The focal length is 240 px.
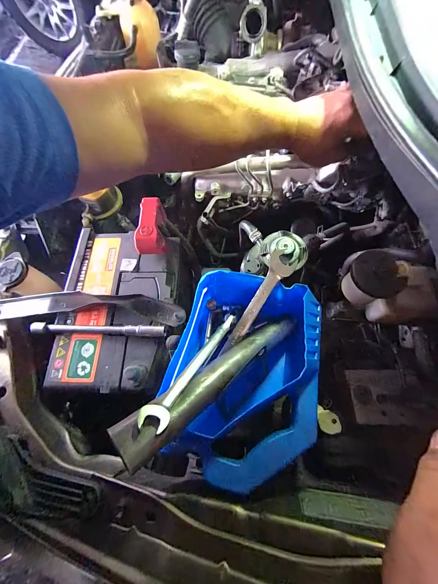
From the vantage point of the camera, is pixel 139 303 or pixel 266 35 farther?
pixel 266 35

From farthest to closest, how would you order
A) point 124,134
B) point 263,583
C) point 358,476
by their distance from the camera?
point 358,476 → point 124,134 → point 263,583

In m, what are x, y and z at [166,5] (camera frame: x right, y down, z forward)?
(-0.155, -0.846, 0.703)

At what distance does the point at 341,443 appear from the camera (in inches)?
11.34

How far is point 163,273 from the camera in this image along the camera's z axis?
0.377 meters

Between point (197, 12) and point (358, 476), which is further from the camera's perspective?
point (197, 12)

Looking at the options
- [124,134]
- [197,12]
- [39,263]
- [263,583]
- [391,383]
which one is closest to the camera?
[263,583]

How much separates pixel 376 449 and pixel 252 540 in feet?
0.588

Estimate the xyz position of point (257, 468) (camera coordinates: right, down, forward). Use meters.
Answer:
(0.034, 0.157, 0.212)

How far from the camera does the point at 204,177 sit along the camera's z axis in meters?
0.509

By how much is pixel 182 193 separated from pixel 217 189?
16.0 cm

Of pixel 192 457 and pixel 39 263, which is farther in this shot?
pixel 39 263

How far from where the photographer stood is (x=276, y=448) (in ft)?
0.725

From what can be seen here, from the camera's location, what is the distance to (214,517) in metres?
0.200

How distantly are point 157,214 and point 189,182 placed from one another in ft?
0.965

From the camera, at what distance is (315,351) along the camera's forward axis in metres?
0.262

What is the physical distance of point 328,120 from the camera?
31.2 centimetres

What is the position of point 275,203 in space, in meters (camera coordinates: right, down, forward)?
(0.124, -0.193, 0.520)

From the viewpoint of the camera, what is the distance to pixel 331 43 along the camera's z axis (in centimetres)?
51.8

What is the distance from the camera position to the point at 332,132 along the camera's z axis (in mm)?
316

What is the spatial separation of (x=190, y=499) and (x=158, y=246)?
0.311 metres

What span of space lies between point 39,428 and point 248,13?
2.846 ft

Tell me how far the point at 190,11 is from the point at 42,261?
0.674m
